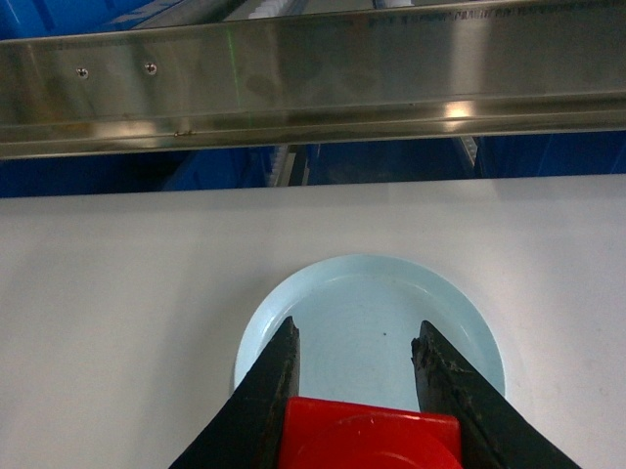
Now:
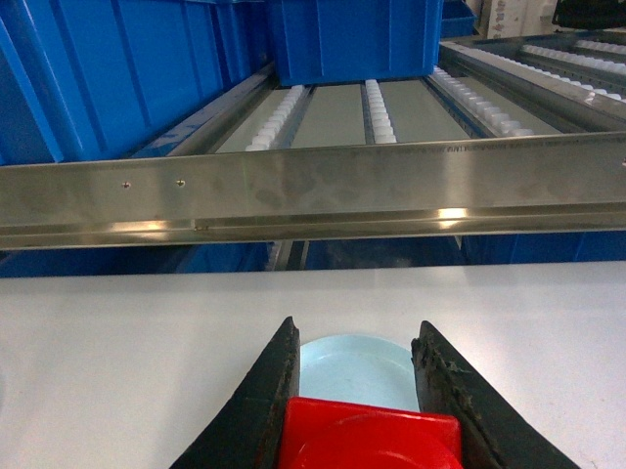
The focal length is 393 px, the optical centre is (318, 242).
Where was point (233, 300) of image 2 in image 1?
[226, 220]
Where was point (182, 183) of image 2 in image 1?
[153, 68]
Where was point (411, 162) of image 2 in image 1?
[445, 33]
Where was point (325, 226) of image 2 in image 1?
[332, 126]
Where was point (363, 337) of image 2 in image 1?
[378, 257]
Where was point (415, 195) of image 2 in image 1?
[447, 81]
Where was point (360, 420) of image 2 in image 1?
on the gripper
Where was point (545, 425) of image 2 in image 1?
[590, 353]
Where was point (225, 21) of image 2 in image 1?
out of view
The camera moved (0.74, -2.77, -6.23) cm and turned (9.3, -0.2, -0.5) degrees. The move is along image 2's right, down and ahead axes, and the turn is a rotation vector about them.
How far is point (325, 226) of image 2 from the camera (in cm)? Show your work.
Match in image 1: (332, 126)
Lens distortion: small
Without the rotation = (332, 126) rotated by (-9.3, 0.2, 0.5) degrees = (334, 193)
Parallax in y = 193 - 226 = -33 px
Pixels from centre = 193 - 242 = -49 px
Depth = (focal length · move down - pixels from centre · move ahead) / parallax = (393 · (-2.77) - (-49) · (-6.23)) / (-33) = (-1088.61 - 305.27) / (-33) = -1393.88 / (-33) = 42.2 cm
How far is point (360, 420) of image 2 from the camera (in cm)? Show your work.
Match in image 1: it moves with the camera, so can't triangulate
Depth by eye ≈ 6.8 cm
